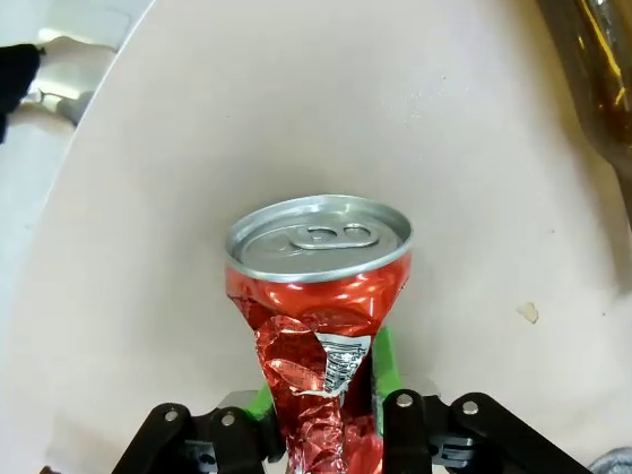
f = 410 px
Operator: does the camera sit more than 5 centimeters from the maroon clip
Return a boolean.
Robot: Maroon clip not found
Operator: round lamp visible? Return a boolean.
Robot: False
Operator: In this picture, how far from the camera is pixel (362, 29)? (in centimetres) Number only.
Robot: 12.6
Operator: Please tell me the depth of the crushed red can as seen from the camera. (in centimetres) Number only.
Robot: 10.6
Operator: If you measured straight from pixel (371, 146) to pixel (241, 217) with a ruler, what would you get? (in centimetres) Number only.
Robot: 5.3
